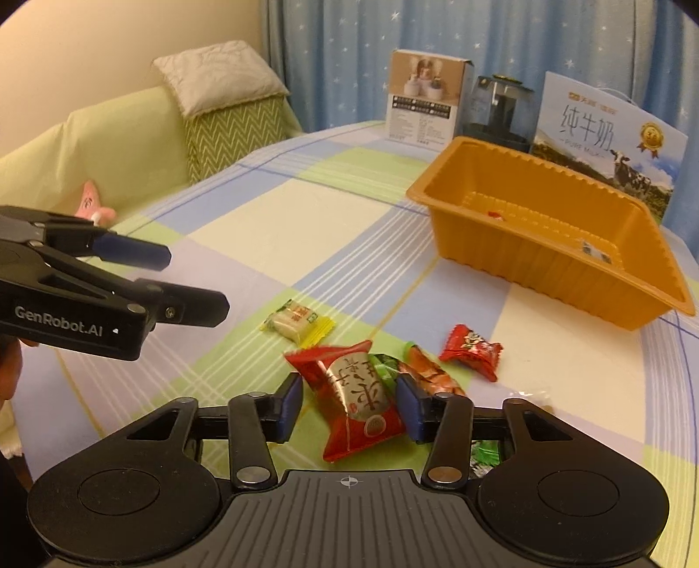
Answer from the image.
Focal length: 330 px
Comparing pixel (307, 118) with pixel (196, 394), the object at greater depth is pixel (307, 118).
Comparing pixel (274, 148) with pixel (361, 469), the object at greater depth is pixel (274, 148).
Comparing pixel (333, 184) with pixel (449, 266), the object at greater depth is pixel (333, 184).
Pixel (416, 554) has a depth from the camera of 3.8 cm.
